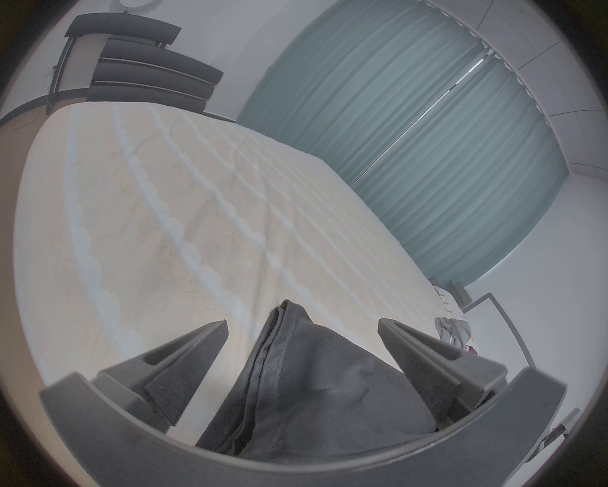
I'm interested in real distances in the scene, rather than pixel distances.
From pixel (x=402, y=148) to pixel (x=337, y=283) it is 160 cm.
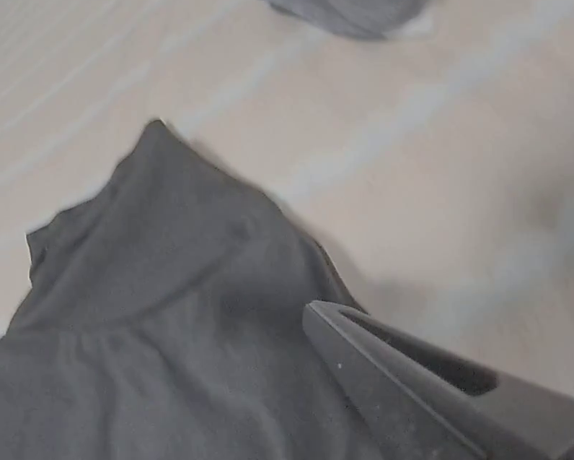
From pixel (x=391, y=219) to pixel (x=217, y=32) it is 17 cm.
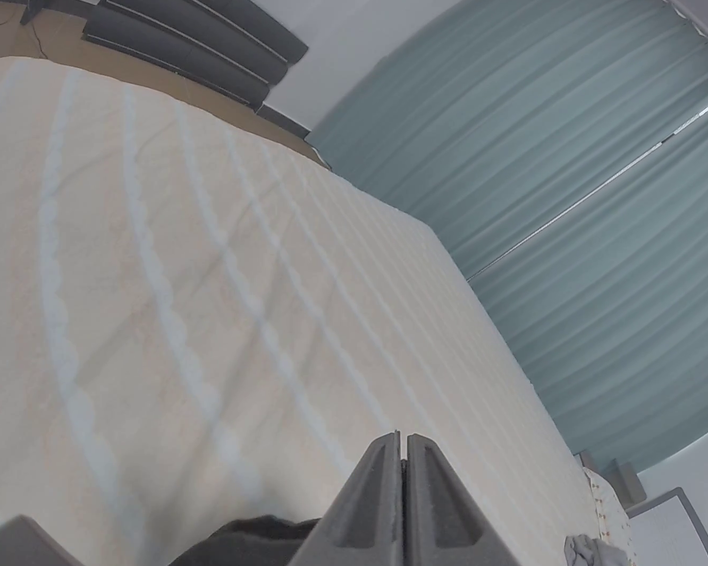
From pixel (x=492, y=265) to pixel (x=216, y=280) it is 150 cm.
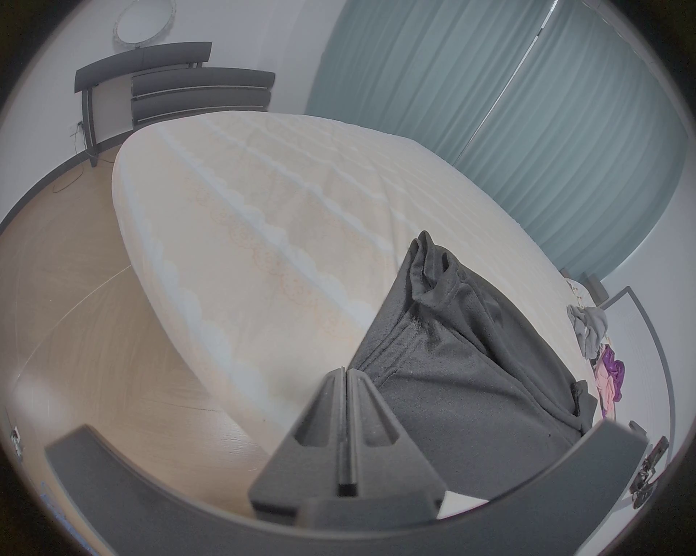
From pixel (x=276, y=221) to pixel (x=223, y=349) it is 10 cm.
